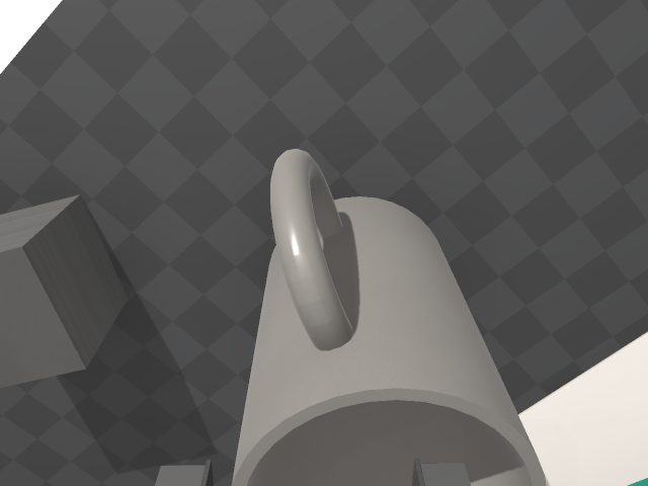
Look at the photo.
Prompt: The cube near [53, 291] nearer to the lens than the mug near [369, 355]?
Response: no

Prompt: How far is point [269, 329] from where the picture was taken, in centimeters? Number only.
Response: 16.2

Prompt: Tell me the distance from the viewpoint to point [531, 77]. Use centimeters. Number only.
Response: 19.9

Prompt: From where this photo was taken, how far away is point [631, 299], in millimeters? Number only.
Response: 237

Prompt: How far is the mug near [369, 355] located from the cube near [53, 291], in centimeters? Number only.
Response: 11.3

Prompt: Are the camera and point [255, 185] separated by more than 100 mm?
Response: yes

